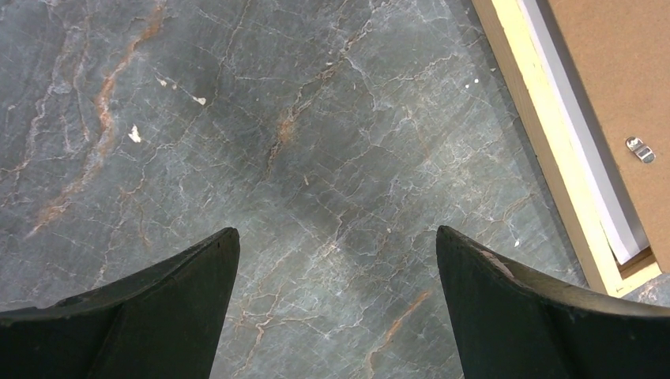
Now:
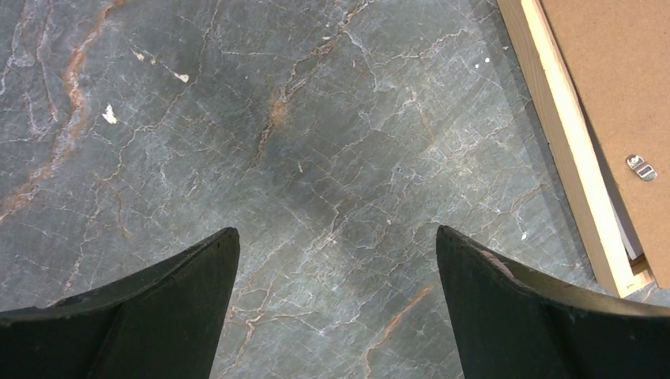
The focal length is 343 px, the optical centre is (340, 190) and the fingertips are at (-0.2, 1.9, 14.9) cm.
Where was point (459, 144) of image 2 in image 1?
[452, 158]
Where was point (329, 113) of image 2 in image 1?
[332, 130]
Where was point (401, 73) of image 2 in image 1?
[398, 94]
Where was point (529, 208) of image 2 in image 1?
[521, 217]
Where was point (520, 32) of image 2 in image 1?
[504, 55]
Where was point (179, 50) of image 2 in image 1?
[198, 77]
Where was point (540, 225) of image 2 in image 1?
[532, 232]
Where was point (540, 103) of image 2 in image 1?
[526, 118]
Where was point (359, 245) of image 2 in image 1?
[362, 252]
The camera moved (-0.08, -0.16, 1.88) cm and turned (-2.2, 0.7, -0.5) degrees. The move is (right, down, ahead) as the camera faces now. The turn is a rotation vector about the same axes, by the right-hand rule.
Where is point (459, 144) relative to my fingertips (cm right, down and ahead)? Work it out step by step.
In image 1: (452, 158)
Lens distortion: small, but the parallax is too slight for a reliable depth
Estimated depth ≈ 22.8 cm
Right of the camera = (x - centre x) * depth / focal length = (459 - 340) * 22.8 / 343 = 7.9 cm
Down from the camera = (y - centre y) * depth / focal length = (144 - 190) * 22.8 / 343 = -3.1 cm
Offset = (right, down, depth) - fingertips = (7.9, -3.1, 22.8) - (-0.2, 1.9, 14.9) = (8.1, -5.0, 7.9) cm
If I closed now, would that point be between the fingertips? no
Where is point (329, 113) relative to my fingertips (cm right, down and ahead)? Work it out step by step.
In image 1: (332, 130)
Lens distortion: small
With the camera's turn undone = (332, 130) rotated by (2.2, -0.7, 0.5) degrees = (328, 116)
Disparity in y = 116 - 113 = 3 px, too small to triangulate
Estimated depth ≈ 21.1 cm
Right of the camera = (x - centre x) * depth / focal length = (329 - 340) * 21.1 / 343 = -0.7 cm
Down from the camera = (y - centre y) * depth / focal length = (113 - 190) * 21.1 / 343 = -4.7 cm
Offset = (right, down, depth) - fingertips = (-0.7, -4.7, 21.1) - (-0.2, 1.9, 14.9) = (-0.5, -6.6, 6.2) cm
If I closed now, would that point be between the fingertips? no
